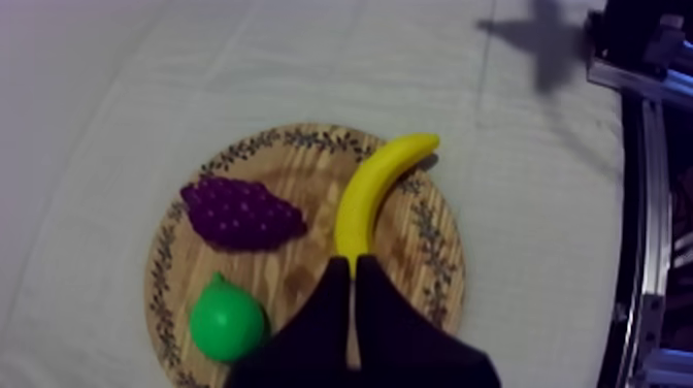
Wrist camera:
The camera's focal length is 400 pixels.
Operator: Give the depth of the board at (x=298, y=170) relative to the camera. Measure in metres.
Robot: 0.417 metres
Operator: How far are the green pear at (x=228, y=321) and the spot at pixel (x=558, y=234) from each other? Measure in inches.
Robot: 11.9 inches
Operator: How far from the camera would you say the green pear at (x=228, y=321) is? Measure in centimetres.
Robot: 31.0 centimetres
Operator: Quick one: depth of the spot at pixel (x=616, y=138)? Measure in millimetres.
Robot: 348 millimetres
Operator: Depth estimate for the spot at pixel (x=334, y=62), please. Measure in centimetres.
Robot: 48.1 centimetres
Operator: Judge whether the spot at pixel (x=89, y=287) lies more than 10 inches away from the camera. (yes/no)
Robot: yes
